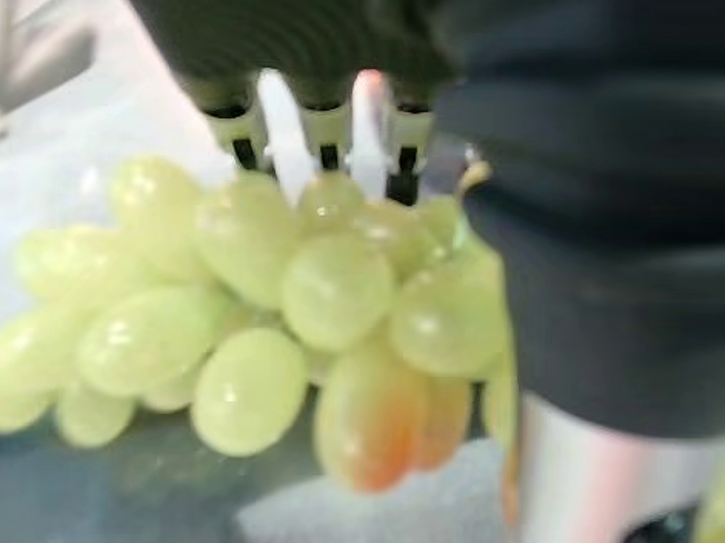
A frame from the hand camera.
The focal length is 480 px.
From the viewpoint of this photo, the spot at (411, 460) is 10.6 cm away.
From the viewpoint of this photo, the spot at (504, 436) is 10.2 cm away.
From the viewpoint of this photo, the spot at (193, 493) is 12.1 cm away.
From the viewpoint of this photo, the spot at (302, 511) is 11.1 cm away.
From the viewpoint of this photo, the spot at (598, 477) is 6.0 cm away.
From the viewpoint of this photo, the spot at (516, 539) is 7.1 cm away.
